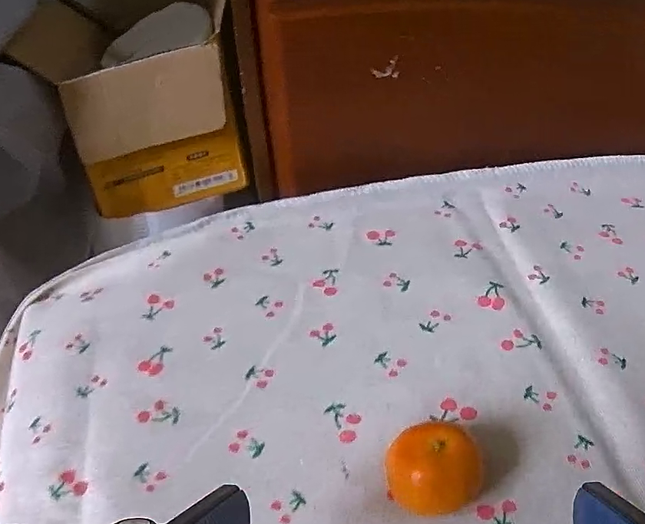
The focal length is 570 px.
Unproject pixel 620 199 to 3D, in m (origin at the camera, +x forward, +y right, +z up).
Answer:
(0.309, 0.175, 0.042)

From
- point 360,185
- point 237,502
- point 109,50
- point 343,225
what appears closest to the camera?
point 237,502

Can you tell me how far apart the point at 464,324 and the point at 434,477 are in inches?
3.58

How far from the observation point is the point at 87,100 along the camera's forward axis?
1.310 feet

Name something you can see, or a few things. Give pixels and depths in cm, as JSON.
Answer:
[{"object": "cherry-print cloth", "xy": [289, 314], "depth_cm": 25.8}, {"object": "lone mandarin", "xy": [434, 466], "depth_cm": 16.9}]

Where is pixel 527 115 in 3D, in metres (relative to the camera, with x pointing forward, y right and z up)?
(0.319, 0.118, 0.091)

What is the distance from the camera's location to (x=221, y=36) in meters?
0.40

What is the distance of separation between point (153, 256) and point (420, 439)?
182mm

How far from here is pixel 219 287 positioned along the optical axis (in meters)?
0.28

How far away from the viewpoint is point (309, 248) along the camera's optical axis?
0.29m

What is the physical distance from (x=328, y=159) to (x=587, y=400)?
193 millimetres

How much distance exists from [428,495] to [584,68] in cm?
26.2

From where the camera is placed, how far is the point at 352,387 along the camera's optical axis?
224 millimetres

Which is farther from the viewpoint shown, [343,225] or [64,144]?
[64,144]

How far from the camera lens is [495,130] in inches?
12.73

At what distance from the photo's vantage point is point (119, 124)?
414 mm

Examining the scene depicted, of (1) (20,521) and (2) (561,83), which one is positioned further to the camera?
(2) (561,83)

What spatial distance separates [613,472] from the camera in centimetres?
17.9
